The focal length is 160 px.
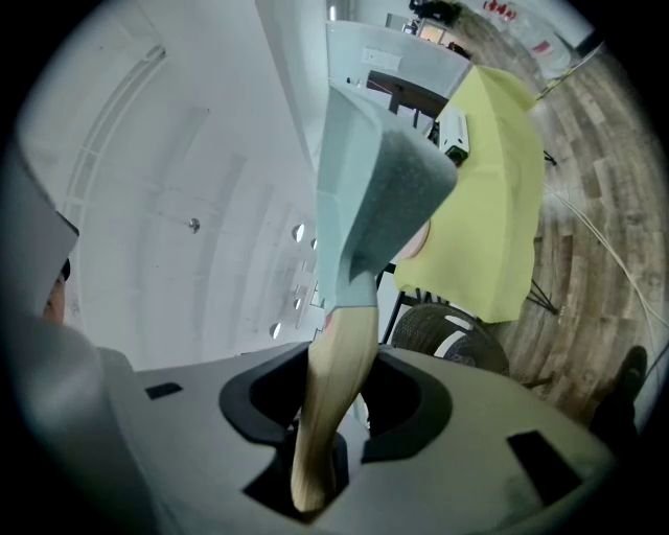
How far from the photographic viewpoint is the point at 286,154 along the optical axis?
8.606 feet

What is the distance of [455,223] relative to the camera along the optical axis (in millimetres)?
471

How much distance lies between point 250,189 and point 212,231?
152.9 cm

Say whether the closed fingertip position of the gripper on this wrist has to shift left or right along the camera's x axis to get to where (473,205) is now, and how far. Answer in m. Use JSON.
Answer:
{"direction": "right", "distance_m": 0.445}

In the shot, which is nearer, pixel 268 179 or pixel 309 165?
pixel 309 165

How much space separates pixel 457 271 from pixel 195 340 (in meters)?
5.063

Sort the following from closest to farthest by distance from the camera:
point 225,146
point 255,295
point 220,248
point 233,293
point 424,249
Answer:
point 424,249, point 225,146, point 220,248, point 233,293, point 255,295

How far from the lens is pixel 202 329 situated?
3.206m

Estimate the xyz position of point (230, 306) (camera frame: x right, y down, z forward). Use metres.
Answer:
(-3.195, 1.278, 4.234)

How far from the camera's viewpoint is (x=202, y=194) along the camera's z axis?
237.7cm

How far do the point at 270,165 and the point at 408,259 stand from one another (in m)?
3.796

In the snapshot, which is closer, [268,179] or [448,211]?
[448,211]

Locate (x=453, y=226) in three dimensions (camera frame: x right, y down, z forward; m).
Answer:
(0.423, -0.139, 0.479)

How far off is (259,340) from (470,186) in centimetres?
713.2

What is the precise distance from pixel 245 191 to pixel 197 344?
417.1cm

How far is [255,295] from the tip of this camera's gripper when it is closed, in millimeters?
6159

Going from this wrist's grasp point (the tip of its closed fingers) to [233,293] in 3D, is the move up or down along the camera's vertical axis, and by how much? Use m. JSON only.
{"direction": "down", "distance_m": 0.805}

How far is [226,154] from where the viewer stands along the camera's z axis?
2483mm

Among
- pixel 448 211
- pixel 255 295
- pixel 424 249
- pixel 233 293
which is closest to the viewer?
pixel 448 211

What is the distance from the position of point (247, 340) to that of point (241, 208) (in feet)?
15.271

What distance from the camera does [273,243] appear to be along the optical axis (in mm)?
5673

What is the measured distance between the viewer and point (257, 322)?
5.669 m

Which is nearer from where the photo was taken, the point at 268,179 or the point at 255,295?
the point at 268,179

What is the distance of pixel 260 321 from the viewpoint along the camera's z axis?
19.297 feet

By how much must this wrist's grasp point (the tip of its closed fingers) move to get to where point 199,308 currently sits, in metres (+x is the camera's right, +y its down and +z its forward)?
(-3.269, 1.005, 2.935)

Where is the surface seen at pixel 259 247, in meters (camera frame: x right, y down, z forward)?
(-2.534, -0.604, 5.006)

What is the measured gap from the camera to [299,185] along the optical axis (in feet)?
12.827
